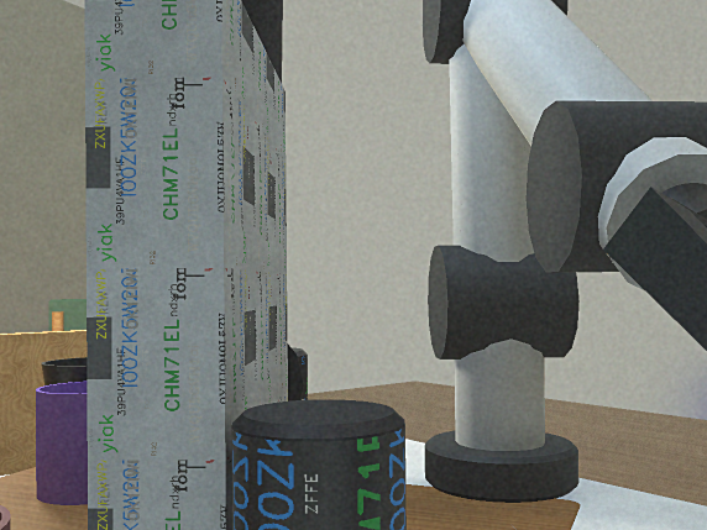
The surface at (98, 87) has a depth from the camera of 293 millimeters.
The surface at (155, 252) is at a depth of 291 millimeters.
The 3D distance between the surface at (247, 56) and the surface at (172, 9) comes to 61 millimeters.
Out of the surface at (517, 462) and the surface at (135, 378), the one further from the camera is the surface at (517, 462).
The camera is separated from the surface at (254, 456) by 265 millimeters.
The additional distance from the camera to the surface at (247, 56), beyond the surface at (172, 9), is 57 millimeters.
